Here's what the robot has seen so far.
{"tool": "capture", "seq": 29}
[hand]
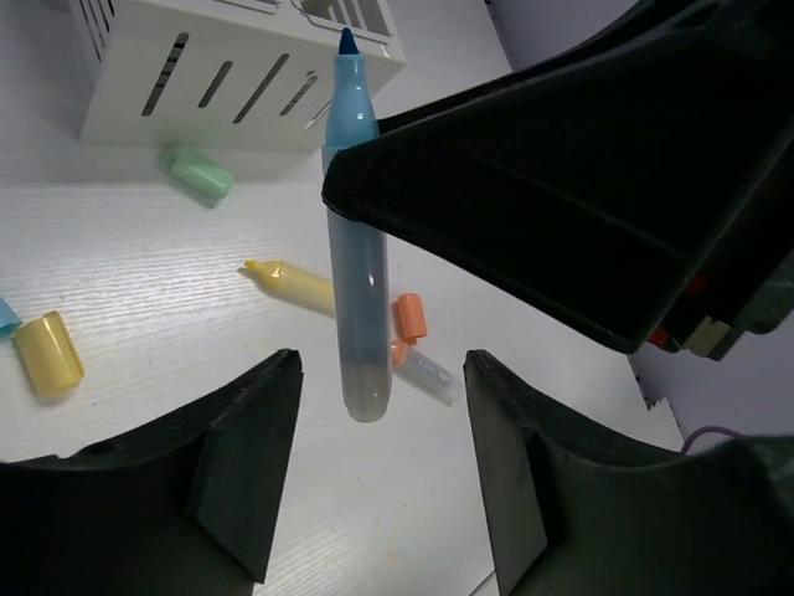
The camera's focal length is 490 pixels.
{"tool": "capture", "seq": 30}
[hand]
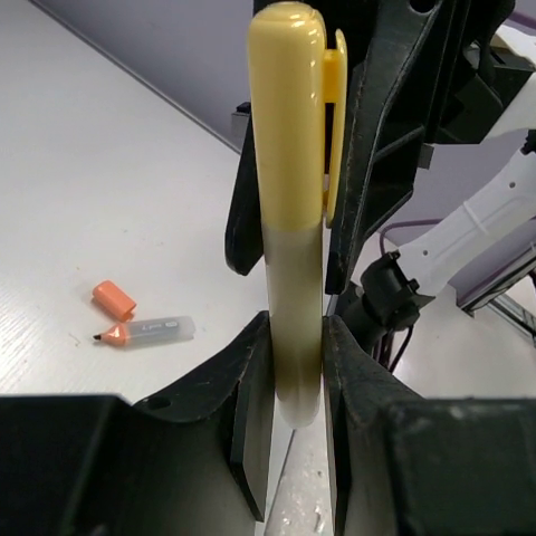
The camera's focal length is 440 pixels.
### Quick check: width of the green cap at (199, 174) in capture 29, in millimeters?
23 mm

